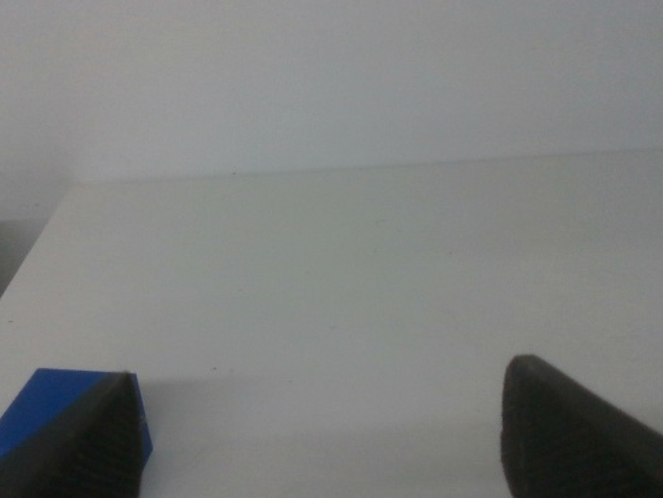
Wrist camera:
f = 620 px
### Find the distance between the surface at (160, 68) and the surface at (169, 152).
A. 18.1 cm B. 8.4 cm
B.

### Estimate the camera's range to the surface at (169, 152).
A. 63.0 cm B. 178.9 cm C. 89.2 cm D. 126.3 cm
A.

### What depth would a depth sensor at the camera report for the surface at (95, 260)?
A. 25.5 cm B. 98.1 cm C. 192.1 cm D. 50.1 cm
D.

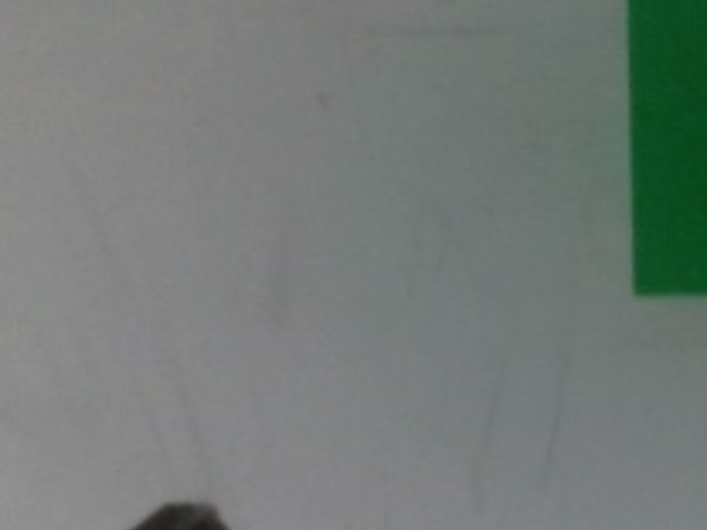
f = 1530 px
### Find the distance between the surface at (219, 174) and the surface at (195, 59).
1.9 cm

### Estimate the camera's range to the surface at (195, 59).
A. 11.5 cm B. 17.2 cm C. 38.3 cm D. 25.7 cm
D.

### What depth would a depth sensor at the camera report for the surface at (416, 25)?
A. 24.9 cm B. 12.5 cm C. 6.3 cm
A.

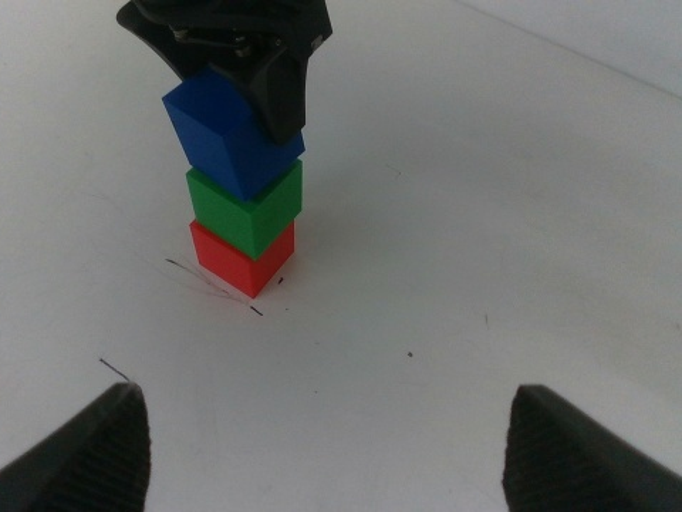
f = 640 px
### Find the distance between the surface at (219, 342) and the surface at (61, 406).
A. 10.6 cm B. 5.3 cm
A.

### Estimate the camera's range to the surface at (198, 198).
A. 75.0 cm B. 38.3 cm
B.

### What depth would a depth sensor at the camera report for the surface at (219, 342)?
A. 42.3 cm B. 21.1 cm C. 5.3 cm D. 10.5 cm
A.

